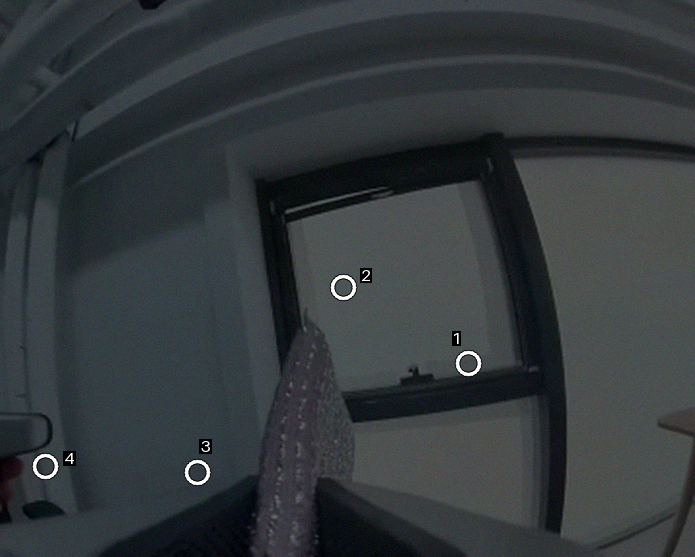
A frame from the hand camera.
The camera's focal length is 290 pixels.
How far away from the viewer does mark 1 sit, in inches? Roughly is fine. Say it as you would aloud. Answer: Forty-one inches
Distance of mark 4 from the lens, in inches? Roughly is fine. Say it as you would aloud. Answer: Eighteen inches
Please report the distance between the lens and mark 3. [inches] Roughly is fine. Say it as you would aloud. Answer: Twenty-six inches
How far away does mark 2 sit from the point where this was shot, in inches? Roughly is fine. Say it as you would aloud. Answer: Forty-four inches
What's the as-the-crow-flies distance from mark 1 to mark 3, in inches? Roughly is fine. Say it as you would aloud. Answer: Thirty-nine inches
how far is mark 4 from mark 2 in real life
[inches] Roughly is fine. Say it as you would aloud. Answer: Forty-six inches
